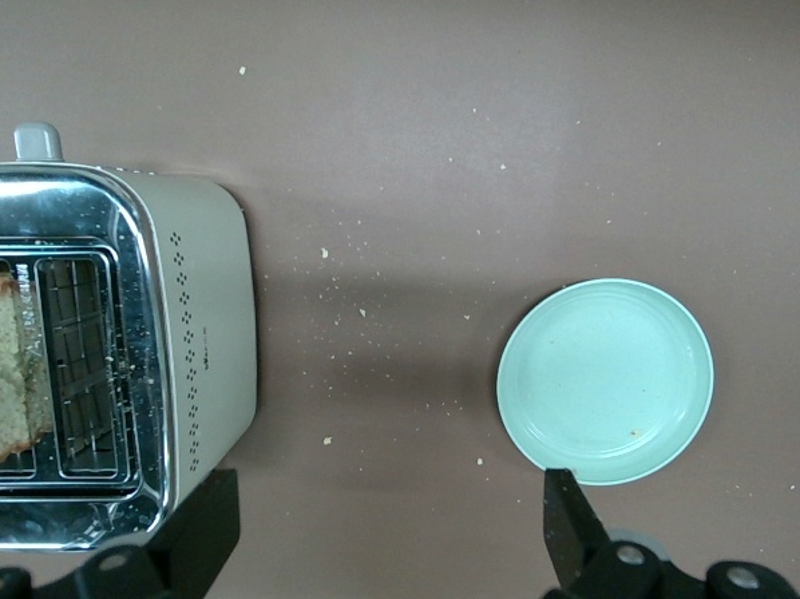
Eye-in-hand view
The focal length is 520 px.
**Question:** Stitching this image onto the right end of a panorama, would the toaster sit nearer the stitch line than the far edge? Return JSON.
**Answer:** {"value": "yes"}

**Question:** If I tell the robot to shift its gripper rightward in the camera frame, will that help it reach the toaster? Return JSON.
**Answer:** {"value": "no"}

